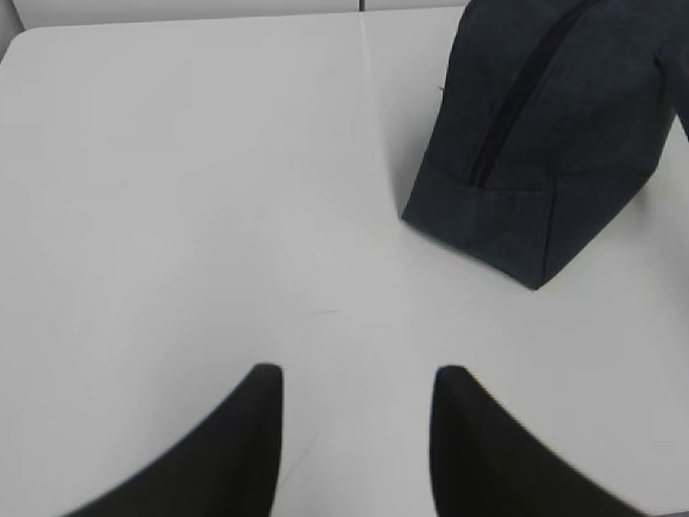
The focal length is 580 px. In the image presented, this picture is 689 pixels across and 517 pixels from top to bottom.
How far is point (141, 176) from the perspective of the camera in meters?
0.516

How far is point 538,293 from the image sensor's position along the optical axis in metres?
0.430

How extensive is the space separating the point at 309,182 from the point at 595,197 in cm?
23.1

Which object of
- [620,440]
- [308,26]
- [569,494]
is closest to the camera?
[569,494]

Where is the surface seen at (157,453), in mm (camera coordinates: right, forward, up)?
(-113, 360, -117)

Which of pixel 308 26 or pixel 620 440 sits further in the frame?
pixel 308 26

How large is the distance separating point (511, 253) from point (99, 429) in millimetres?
298

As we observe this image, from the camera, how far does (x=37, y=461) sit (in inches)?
14.08

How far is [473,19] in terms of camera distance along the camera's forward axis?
0.341m

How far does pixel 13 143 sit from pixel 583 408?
52.9 centimetres

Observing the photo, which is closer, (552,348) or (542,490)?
(542,490)

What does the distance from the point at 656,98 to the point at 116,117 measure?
0.468 meters

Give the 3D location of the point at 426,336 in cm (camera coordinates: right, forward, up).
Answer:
(5.7, 40.8, -5.4)

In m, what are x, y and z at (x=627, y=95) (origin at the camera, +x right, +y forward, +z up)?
(0.159, 0.327, 0.091)

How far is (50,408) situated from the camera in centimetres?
37.9

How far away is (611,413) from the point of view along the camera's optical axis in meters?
0.372

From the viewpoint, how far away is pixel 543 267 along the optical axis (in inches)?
16.61

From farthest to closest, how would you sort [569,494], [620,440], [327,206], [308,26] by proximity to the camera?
[308,26] → [327,206] → [620,440] → [569,494]

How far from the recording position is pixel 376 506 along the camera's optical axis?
1.111ft

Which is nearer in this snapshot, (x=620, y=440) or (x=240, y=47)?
(x=620, y=440)

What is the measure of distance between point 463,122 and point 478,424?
0.997ft

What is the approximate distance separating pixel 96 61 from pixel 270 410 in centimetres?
63.7

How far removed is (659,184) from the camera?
0.500 m
